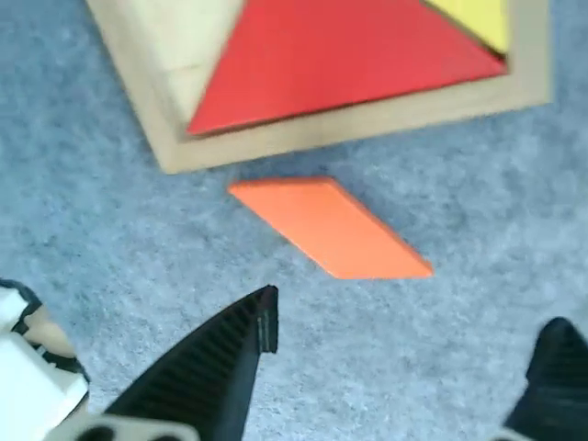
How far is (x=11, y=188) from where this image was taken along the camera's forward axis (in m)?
0.16

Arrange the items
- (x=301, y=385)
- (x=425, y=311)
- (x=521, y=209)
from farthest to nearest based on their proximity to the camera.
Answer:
(x=301, y=385), (x=425, y=311), (x=521, y=209)

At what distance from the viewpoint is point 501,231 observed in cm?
14.3

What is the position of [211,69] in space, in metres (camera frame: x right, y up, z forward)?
(-0.028, 0.047, 0.128)

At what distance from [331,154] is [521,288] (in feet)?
0.28

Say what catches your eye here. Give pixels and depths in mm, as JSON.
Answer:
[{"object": "orange parallelogram", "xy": [330, 228], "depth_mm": 145}]

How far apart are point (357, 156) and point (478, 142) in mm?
38

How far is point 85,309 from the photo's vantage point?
0.19 metres

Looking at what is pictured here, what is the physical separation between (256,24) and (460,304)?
0.398 feet

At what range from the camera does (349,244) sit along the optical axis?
14.8cm

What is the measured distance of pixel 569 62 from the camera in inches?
4.63

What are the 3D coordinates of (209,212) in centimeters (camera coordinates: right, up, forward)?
(-3.6, 0.3, 15.6)

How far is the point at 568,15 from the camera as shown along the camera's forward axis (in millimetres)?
112

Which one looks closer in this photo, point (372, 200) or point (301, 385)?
point (372, 200)

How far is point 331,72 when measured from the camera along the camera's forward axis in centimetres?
11.8

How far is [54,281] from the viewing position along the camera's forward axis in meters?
0.18

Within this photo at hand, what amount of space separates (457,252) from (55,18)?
0.506ft
